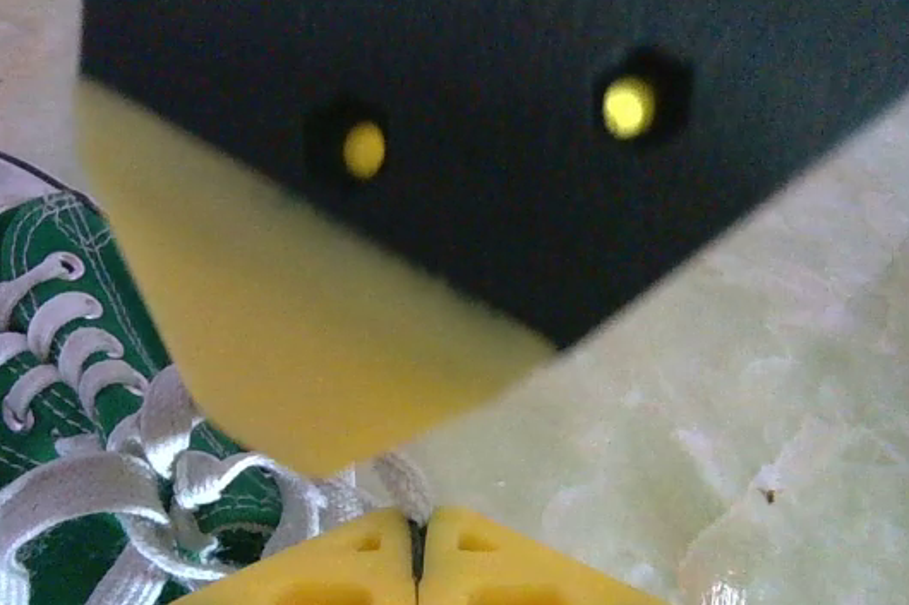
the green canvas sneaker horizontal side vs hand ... left
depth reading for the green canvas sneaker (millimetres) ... 147
